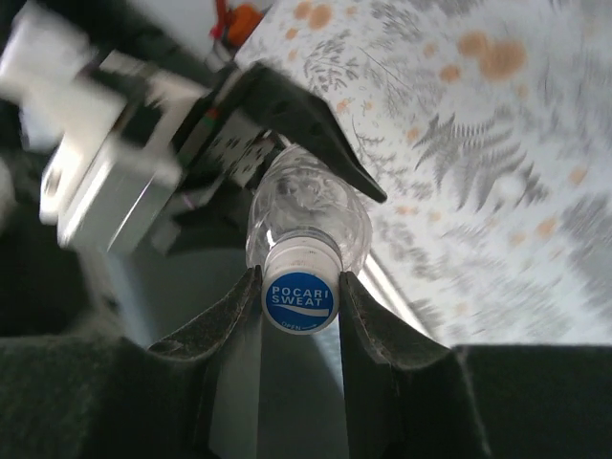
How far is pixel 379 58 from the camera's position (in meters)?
0.506

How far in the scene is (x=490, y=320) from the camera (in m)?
0.398

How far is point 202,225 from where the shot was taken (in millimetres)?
194

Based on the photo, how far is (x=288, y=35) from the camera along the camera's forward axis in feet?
1.979

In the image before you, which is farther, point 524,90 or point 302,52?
point 302,52

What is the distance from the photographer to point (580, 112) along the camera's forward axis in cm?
37.2

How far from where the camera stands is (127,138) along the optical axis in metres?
0.118

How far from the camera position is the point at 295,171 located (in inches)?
7.79

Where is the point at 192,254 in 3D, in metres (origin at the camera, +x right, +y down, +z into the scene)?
(-0.208, 0.048, 0.678)

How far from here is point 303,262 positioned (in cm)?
12.8

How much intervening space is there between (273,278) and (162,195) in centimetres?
4.8

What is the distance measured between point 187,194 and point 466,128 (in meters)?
0.352

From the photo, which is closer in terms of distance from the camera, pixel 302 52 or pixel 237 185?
pixel 237 185

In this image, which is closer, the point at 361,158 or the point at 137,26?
the point at 137,26

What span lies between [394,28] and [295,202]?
16.51 inches

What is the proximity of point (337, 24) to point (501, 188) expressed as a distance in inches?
13.39

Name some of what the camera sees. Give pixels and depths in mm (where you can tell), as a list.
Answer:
- clear bottle (306, 206)
- bottle cap (299, 296): 111 mm

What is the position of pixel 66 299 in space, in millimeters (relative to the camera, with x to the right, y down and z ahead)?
(-597, 178, 922)
